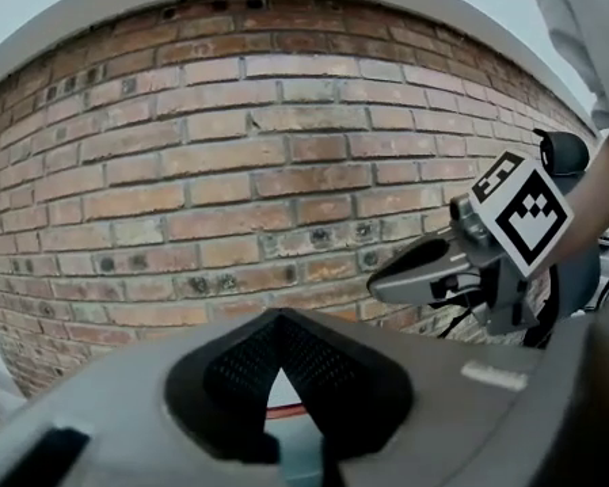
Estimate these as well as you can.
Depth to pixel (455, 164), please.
About 44.7cm.

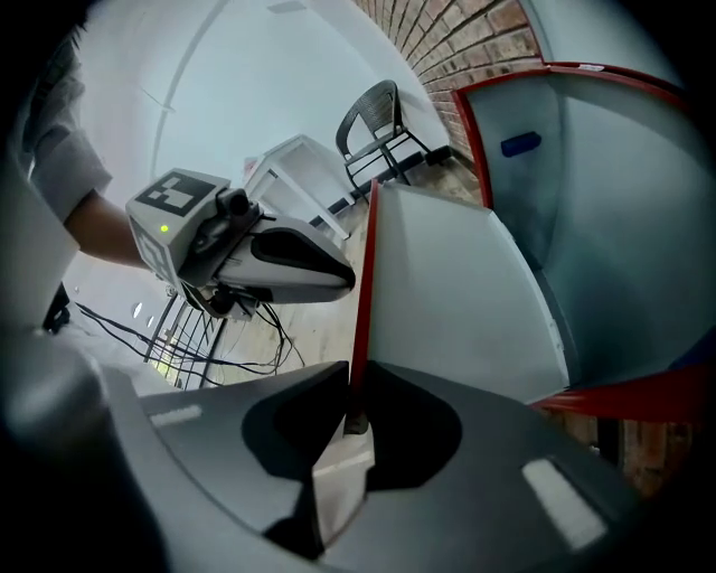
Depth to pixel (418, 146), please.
About 105.3cm.

